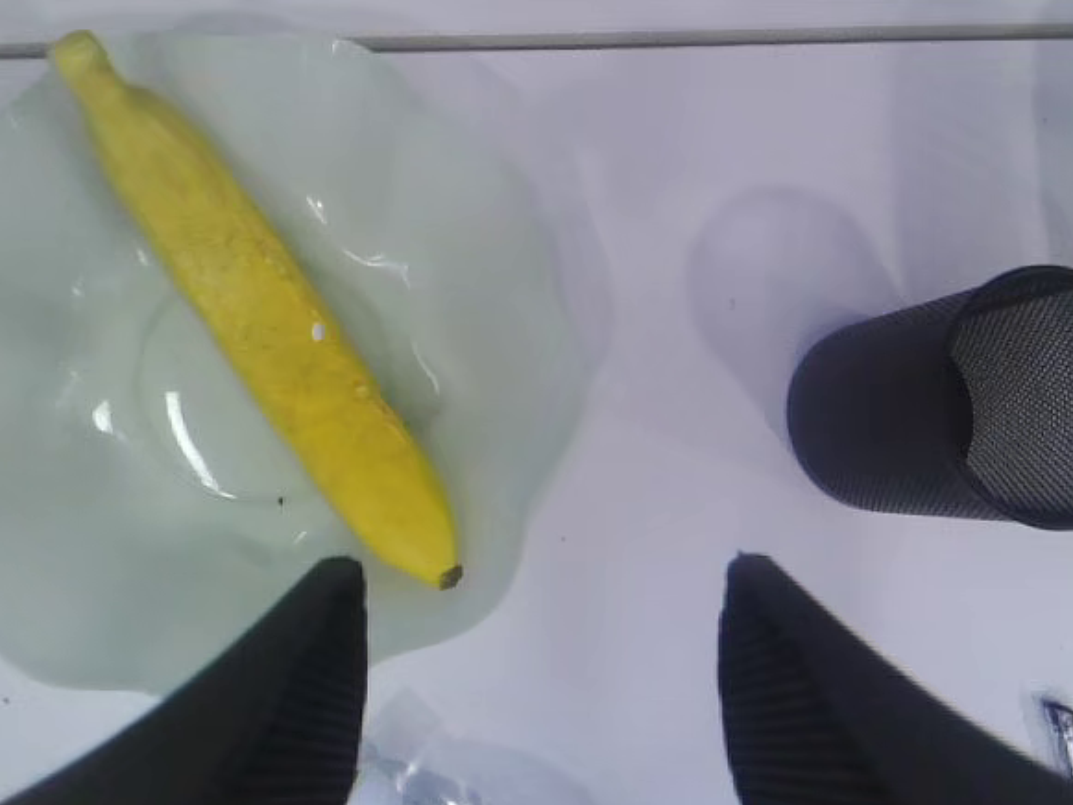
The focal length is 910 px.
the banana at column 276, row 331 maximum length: 21.5 centimeters
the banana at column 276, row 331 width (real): 3.7 centimeters
